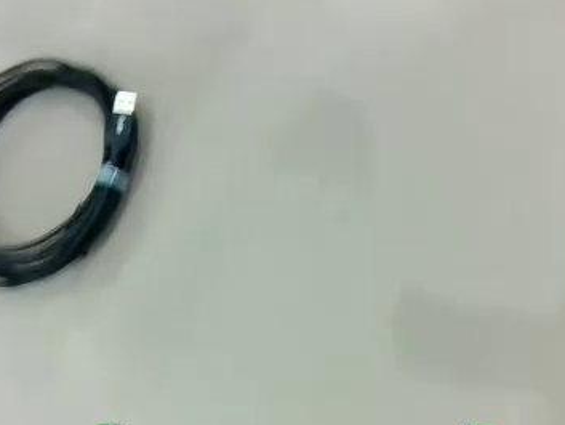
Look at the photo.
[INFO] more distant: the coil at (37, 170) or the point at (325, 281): The coil at (37, 170).
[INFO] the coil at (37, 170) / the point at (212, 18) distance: 15 centimeters.
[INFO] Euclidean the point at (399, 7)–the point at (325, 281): 18 centimeters.
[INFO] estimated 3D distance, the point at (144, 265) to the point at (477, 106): 22 centimeters.
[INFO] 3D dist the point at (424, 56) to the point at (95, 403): 29 centimeters.
